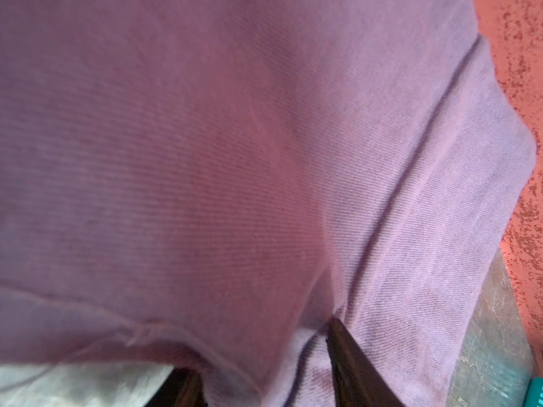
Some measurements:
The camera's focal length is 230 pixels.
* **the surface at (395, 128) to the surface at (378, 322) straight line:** 4 in
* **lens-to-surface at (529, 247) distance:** 11 in
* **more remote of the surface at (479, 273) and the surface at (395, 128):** The surface at (479, 273)
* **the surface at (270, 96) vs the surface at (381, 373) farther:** The surface at (381, 373)
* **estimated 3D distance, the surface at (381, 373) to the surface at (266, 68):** 6 in
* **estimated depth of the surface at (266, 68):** 3 in
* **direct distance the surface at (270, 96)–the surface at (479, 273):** 8 in
